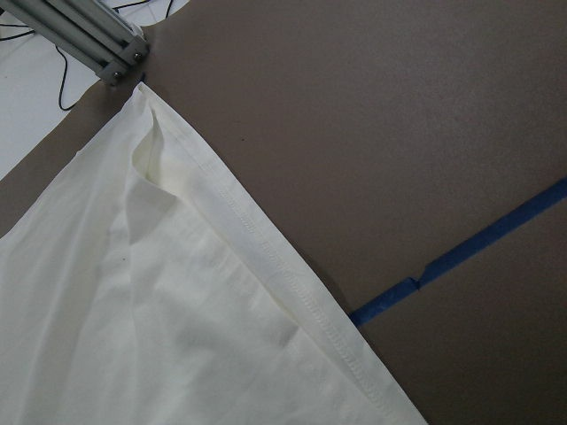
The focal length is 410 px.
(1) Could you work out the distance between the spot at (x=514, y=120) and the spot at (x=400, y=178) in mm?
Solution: 79 mm.
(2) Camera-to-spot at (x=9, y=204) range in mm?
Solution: 519 mm.
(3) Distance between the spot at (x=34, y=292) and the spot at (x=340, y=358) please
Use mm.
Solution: 349 mm.
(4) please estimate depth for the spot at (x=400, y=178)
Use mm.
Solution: 288 mm.
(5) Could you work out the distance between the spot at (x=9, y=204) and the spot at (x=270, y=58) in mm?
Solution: 387 mm.
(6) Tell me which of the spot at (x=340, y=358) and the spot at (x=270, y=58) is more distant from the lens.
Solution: The spot at (x=270, y=58).
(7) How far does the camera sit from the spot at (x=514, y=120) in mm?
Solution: 264 mm.
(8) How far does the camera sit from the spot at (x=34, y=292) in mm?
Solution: 436 mm.
